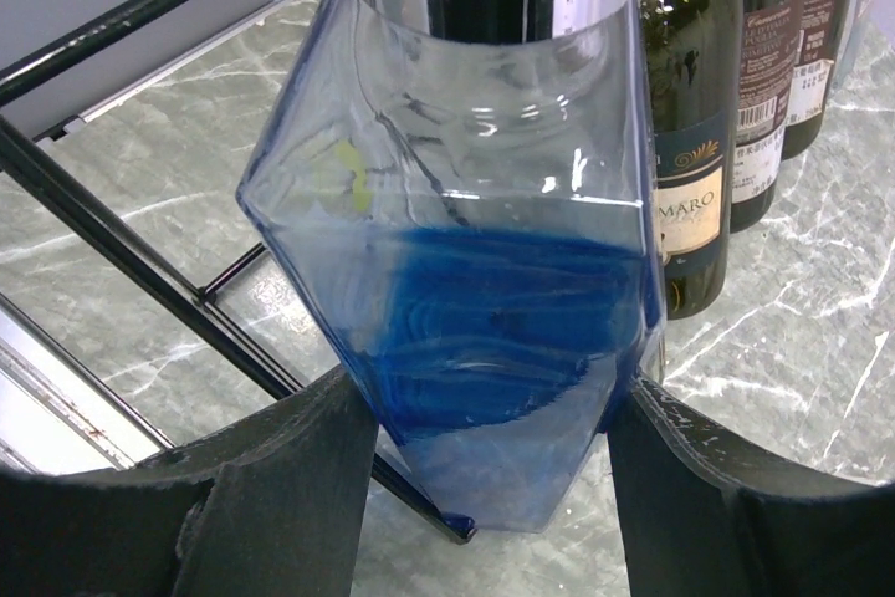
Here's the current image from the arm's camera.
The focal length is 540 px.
Estimate the distance between the fingertips and the wine bottle seen at (690, 27). (in metres) -> approx. 0.167 meters
